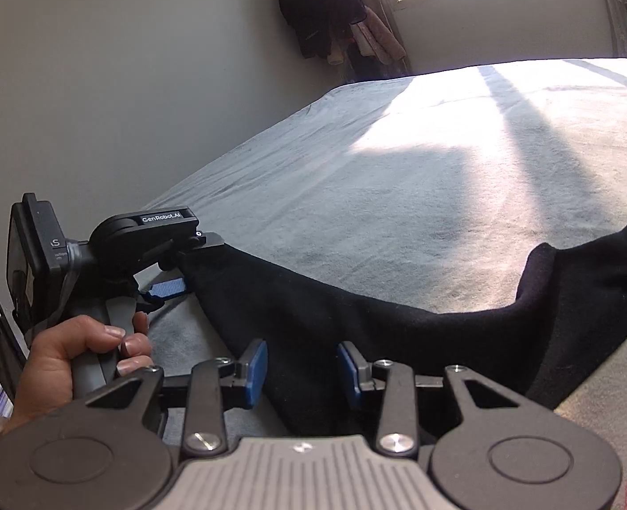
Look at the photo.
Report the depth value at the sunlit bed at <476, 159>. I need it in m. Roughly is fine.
0.32 meters

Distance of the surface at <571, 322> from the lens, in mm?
120 millimeters

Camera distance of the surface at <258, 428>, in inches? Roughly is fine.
6 inches

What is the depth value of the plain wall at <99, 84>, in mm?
1165 millimeters

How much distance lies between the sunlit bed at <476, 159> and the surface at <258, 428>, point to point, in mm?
329 millimeters

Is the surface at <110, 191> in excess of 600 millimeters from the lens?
yes

